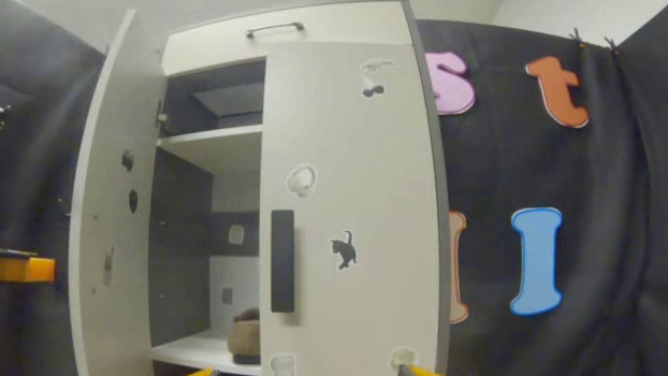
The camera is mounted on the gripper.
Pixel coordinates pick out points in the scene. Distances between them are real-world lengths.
**Question:** Distance, pixel (410, 100) to pixel (74, 237)?
**Answer:** 0.541 m

**Question:** Give me the range from the camera to pixel (74, 237).
**Answer:** 0.369 m

**Question:** For my depth test, please say which of pixel (170, 277) and pixel (410, 100) is the farther object.
**Answer:** Pixel (170, 277)

**Question:** How far into the scene is pixel (401, 105), counting from the camera?
**Answer:** 0.503 m

**Question:** From this vantage point, how far off is pixel (504, 284)?
**Answer:** 0.790 m

**Question:** Range to pixel (379, 289)?
**Answer:** 0.426 m

**Question:** Say the depth of pixel (317, 82).
**Answer:** 0.494 m

**Question:** Based on this photo, what's the distance between pixel (379, 289) and pixel (170, 277)?
**Answer:** 0.447 m

